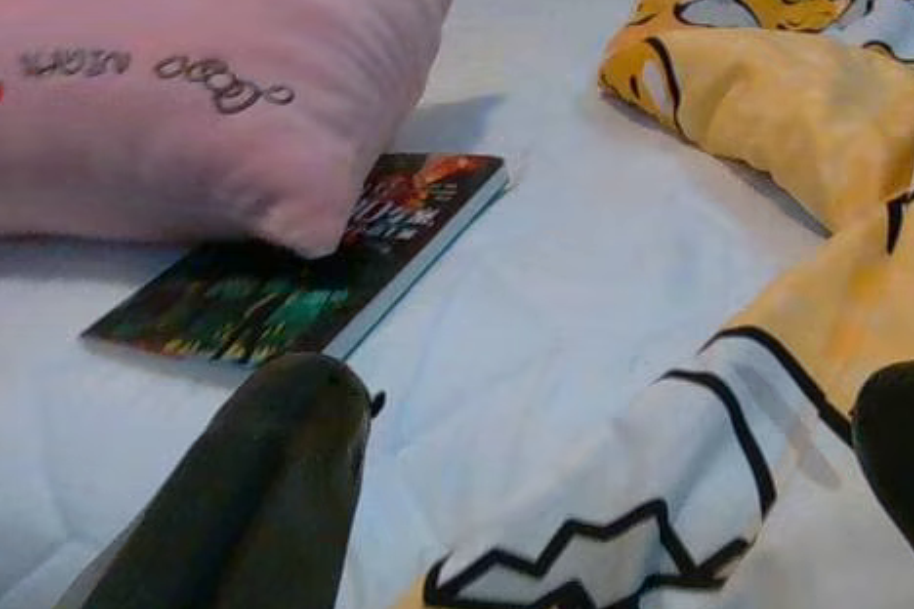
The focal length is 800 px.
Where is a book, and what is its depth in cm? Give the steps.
Location: (239, 303)
Opposite edges: (164, 354), (504, 187)
Apparent size = sqrt((504 - 164)**2 + (354 - 187)**2) = 379 px
Physical size ~ 20.0 cm
Distance from the camera = focal length * physical size / apparent size = 800 * 20.0 / 379 = 42.2 cm
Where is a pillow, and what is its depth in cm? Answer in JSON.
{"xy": [157, 81], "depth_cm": 36.9}
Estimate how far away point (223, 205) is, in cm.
37.9
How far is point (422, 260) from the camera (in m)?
0.40
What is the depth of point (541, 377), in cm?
33.4
